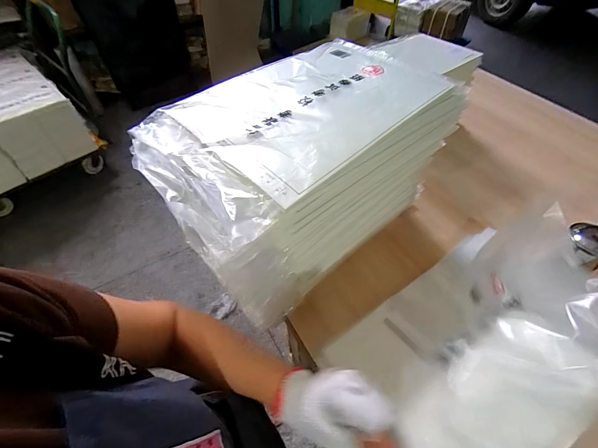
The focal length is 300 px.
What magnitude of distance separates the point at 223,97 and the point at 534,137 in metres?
0.958

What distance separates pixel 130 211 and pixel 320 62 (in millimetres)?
1841

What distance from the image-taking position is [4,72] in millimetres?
1762

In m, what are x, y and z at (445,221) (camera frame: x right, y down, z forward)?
(0.365, -0.006, 0.758)

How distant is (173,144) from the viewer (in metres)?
0.418

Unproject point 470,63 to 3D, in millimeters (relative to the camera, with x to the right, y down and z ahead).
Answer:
(442, -415, 785)

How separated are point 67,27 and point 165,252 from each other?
1.771 metres

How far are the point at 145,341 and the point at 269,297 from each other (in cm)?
19.3

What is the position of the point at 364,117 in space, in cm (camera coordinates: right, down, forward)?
(9.5, -15.6, 44.4)

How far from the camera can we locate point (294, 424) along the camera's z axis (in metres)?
0.311

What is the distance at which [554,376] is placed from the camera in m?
0.327

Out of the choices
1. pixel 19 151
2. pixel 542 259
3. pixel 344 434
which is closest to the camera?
pixel 344 434

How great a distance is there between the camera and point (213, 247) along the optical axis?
365mm

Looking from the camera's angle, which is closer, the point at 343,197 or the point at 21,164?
the point at 343,197

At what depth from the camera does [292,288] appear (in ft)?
1.724

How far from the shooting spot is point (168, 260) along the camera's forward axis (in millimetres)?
1675

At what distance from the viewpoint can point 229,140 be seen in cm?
41.4

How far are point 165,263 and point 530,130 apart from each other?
5.569 feet

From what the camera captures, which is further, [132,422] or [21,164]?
[21,164]

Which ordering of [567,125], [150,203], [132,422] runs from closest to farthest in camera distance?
[132,422] → [567,125] → [150,203]

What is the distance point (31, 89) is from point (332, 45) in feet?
6.229

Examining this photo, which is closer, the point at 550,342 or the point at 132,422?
the point at 132,422

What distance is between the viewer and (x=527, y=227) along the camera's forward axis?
1.255 ft
